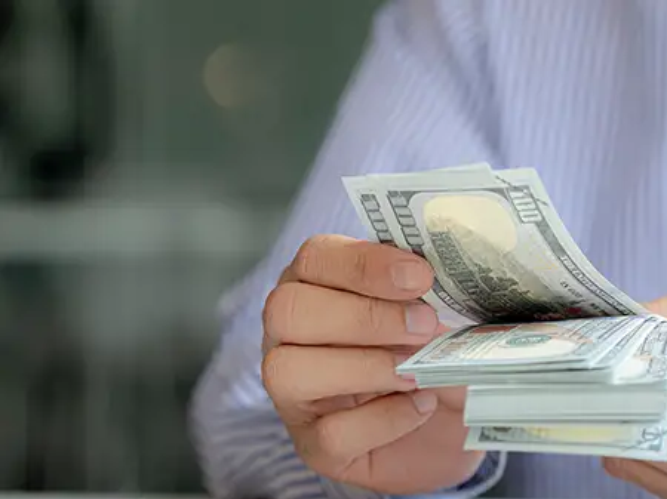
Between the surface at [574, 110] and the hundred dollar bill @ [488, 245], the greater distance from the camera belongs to the surface at [574, 110].
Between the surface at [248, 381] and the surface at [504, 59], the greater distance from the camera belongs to the surface at [504, 59].
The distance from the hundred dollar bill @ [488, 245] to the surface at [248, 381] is 27 centimetres.
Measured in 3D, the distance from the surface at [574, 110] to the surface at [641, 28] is 5 centimetres.
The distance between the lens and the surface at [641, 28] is 113 centimetres.
